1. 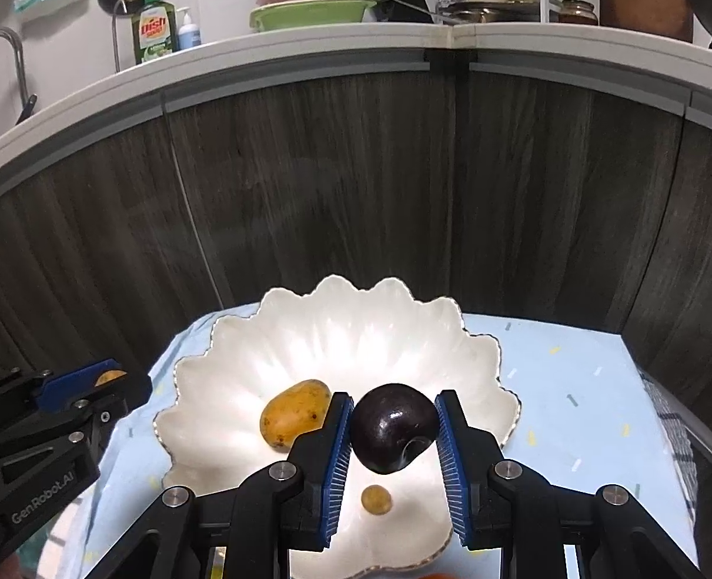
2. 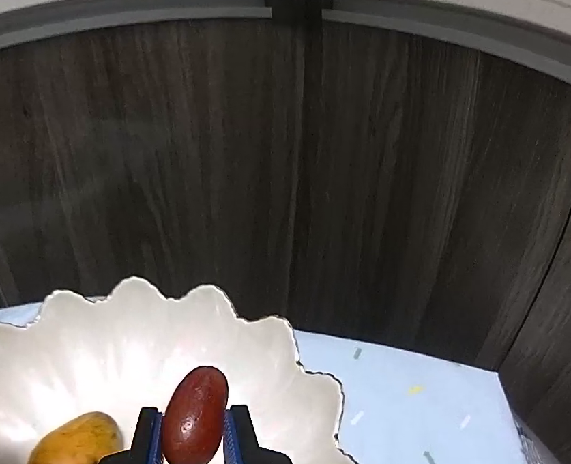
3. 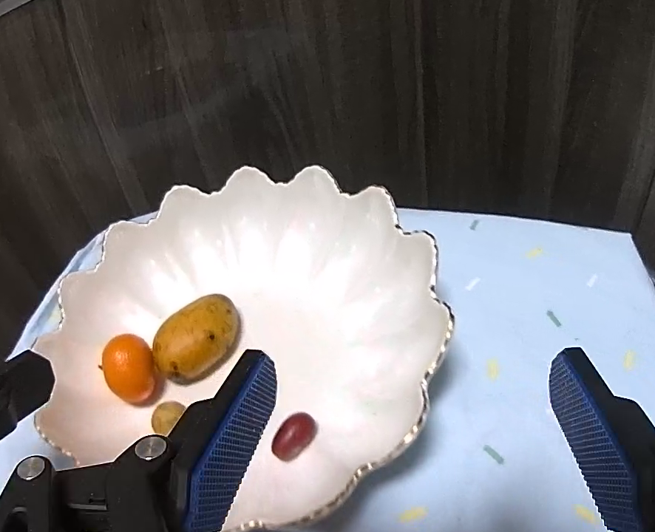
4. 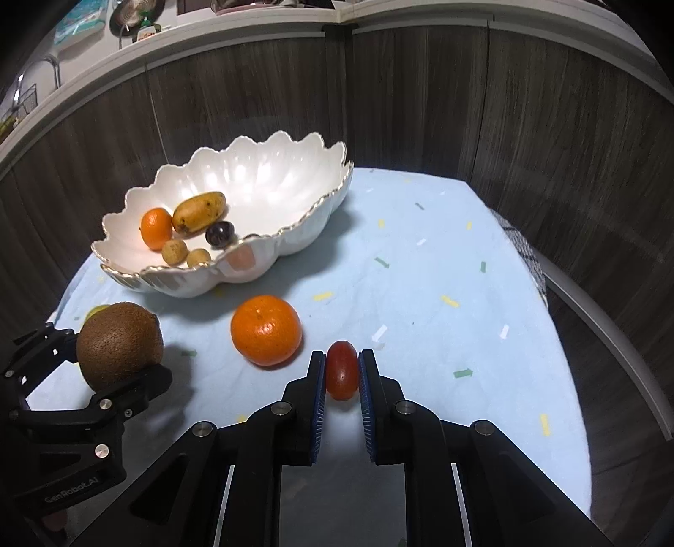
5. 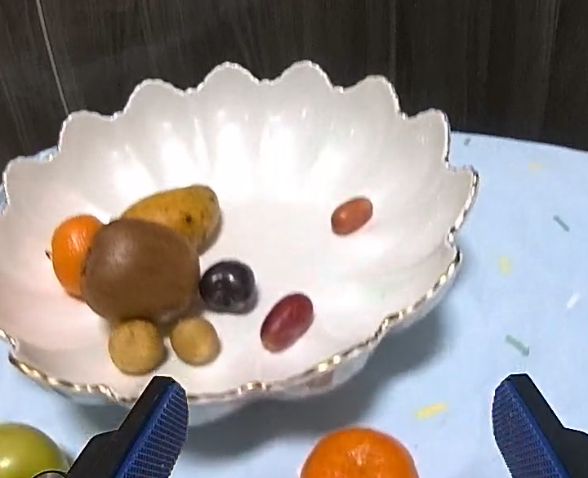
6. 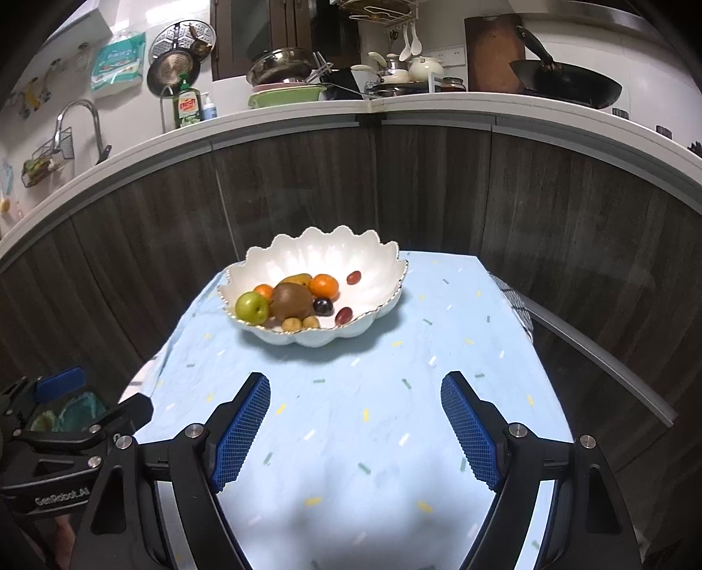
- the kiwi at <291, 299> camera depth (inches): 14.0
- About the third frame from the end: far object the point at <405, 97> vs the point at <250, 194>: point at <405, 97>
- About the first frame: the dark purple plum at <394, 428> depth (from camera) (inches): 3.8
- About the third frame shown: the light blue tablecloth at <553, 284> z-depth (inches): 12.5
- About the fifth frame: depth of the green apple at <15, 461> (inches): 6.6
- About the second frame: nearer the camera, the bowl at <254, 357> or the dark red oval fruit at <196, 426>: dark red oval fruit
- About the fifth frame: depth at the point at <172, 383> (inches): 4.4
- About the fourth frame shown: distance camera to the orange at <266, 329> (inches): 5.6
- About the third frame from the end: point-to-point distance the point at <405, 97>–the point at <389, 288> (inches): 15.9
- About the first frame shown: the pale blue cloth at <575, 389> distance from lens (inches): 11.7
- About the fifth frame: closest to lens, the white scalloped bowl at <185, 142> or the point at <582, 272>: point at <582, 272>
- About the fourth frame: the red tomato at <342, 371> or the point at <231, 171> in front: red tomato at <342, 371>
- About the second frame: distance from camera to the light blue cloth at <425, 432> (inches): 11.5
